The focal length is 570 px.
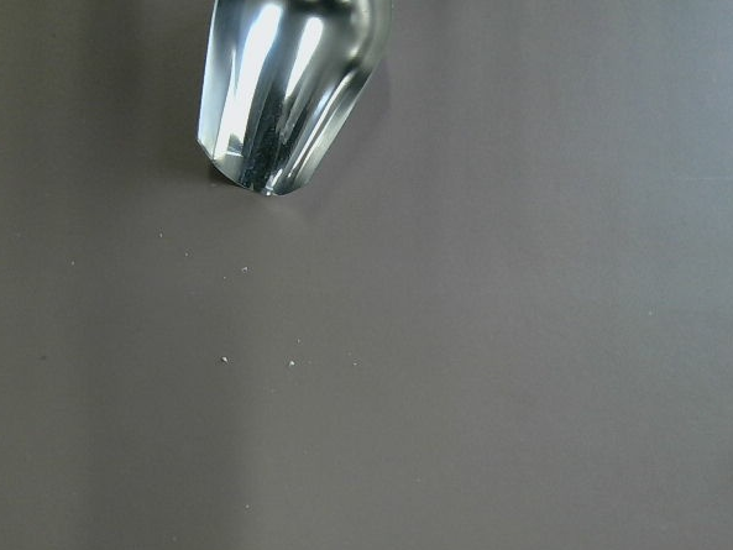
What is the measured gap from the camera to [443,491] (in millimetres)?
344

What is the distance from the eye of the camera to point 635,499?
1.144 feet

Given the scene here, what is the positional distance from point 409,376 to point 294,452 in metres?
0.08

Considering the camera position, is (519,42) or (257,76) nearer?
(257,76)

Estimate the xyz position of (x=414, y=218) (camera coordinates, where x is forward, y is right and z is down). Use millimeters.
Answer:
(349, 29, -35)

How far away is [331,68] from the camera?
0.33 m

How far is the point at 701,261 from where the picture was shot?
0.36 metres

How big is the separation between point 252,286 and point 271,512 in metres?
0.14

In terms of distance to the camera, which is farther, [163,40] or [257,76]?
[163,40]

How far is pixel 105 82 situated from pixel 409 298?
227mm

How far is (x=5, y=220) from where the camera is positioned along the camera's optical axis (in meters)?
0.34

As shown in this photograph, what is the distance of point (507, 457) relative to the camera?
0.35m

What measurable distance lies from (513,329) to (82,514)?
0.28 m

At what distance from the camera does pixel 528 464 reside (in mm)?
347

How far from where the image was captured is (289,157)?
1.088 ft

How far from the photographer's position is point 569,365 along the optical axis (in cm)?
35.0

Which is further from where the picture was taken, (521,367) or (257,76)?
(521,367)

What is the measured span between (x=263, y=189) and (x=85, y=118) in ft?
0.39

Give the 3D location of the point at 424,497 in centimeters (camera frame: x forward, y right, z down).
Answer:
(34.3, 3.5, 13.4)

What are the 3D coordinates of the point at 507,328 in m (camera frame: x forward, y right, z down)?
(0.349, 0.086, 0.032)

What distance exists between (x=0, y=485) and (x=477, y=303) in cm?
30.2
